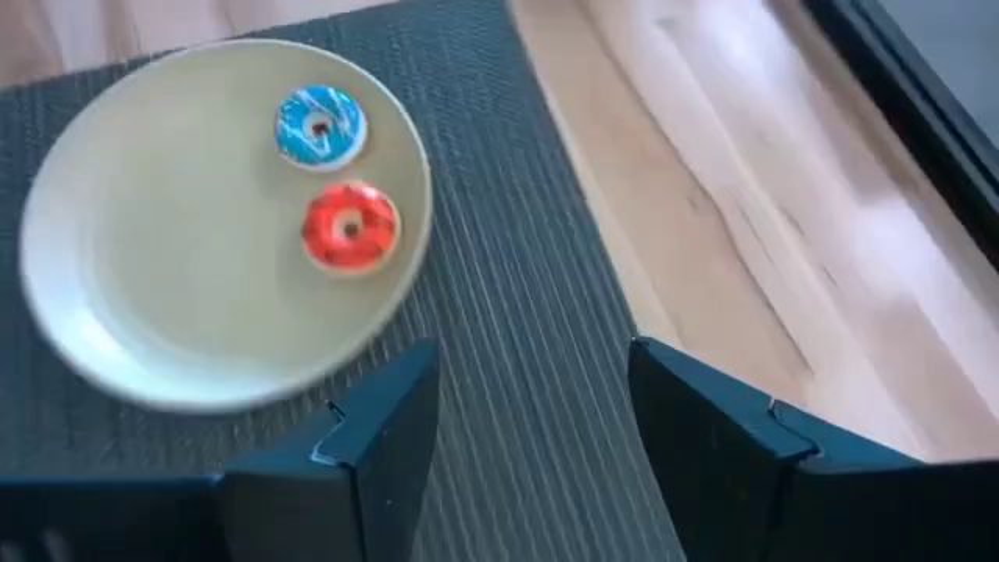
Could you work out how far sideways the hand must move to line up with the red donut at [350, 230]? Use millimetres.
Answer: 82 mm left.
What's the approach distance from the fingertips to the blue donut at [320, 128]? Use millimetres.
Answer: The blue donut at [320, 128] is 183 mm ahead.
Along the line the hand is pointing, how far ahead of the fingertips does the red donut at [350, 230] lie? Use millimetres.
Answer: 147 mm forward.
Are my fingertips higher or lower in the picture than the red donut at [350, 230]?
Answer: The fingertips are lower in the picture.
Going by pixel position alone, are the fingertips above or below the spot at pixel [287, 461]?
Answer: In the image, the fingertips are above the spot at pixel [287, 461].
